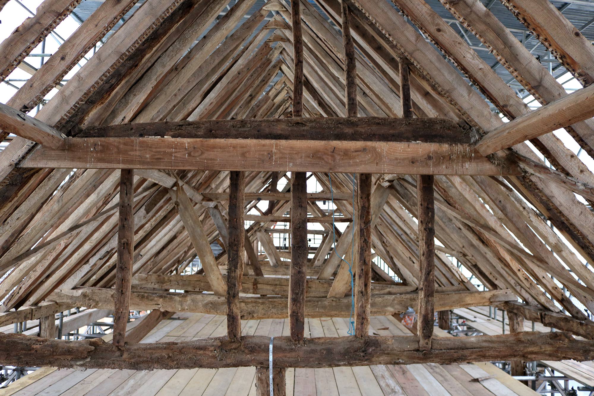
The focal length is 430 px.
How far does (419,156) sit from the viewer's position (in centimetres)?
329

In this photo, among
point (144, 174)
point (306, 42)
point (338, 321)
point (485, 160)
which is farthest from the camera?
point (338, 321)

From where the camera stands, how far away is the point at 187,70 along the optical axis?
390 centimetres

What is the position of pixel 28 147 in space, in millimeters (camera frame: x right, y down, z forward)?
(-1882, -355, 2988)

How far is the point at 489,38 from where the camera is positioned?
2531 mm

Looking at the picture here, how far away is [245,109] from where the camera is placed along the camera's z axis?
22.6ft

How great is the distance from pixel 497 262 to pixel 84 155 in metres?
4.47

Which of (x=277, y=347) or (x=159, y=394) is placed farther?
(x=159, y=394)

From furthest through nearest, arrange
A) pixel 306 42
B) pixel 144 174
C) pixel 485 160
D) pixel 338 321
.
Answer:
1. pixel 338 321
2. pixel 306 42
3. pixel 144 174
4. pixel 485 160

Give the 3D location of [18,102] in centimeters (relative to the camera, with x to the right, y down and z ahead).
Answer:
(-166, -57, 254)

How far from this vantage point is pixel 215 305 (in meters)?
5.76

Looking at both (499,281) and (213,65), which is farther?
(499,281)

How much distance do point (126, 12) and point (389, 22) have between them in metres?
1.75

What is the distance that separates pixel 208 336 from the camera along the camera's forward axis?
716cm

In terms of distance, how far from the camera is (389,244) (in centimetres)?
684

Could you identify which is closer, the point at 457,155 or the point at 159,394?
the point at 457,155

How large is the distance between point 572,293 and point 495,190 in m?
1.49

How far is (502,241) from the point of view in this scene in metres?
3.68

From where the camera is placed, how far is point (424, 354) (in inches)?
141

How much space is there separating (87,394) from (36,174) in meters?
2.62

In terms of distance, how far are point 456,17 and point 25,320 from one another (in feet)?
18.9

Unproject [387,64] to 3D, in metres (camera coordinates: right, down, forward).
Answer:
(0.78, -1.16, 3.70)

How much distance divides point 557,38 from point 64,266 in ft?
17.5
